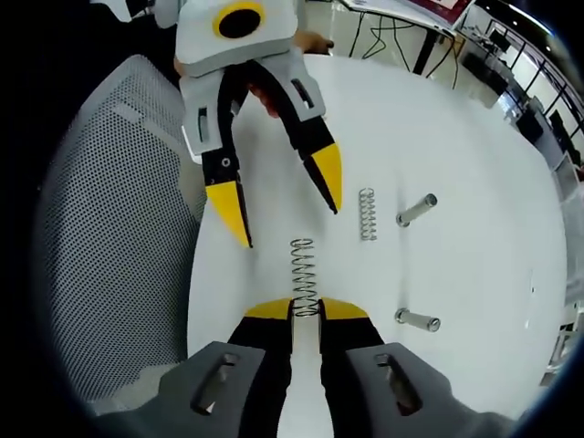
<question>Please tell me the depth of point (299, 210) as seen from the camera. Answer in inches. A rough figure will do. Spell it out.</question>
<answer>eight inches</answer>
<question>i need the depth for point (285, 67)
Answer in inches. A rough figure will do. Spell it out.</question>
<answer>four inches</answer>
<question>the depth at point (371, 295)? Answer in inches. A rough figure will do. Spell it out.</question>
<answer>six inches</answer>
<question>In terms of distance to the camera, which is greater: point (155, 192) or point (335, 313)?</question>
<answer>point (155, 192)</answer>
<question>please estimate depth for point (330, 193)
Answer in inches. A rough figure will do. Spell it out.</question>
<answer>five inches</answer>
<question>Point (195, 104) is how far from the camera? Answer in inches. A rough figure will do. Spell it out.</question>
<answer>four inches</answer>
